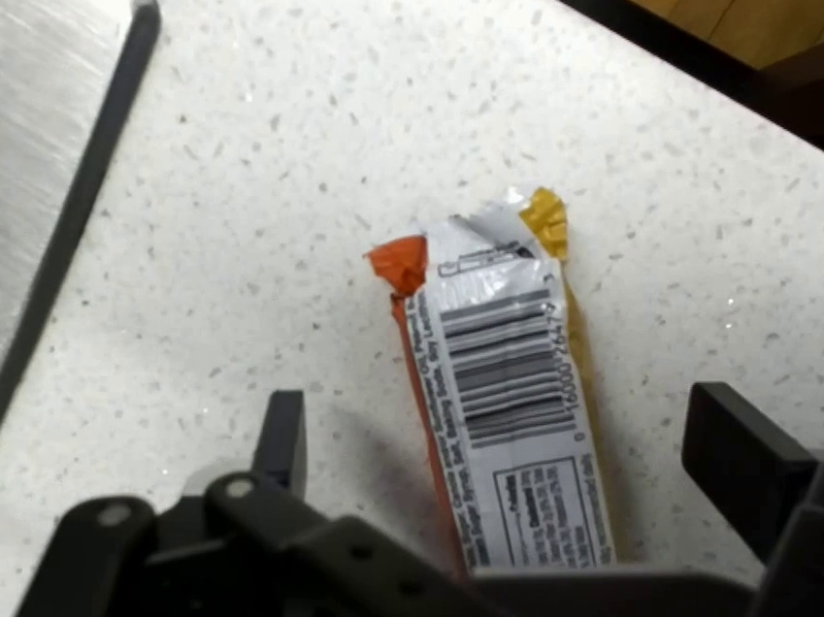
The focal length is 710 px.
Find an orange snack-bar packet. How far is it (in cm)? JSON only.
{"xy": [483, 303], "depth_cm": 15.3}
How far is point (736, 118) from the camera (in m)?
0.160
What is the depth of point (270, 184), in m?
0.180
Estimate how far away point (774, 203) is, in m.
0.163
